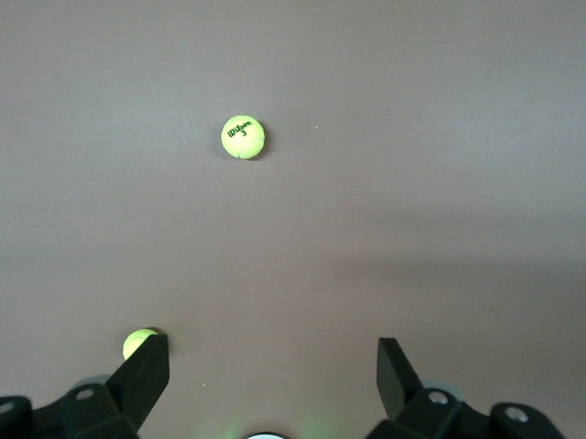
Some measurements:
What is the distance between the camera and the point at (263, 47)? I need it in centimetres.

58.2 centimetres

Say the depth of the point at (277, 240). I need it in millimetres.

634 millimetres

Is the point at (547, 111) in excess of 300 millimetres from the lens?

yes

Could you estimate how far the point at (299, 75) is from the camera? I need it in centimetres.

58.9 centimetres

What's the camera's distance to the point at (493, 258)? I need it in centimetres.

63.5 centimetres

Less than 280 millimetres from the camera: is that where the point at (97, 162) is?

no

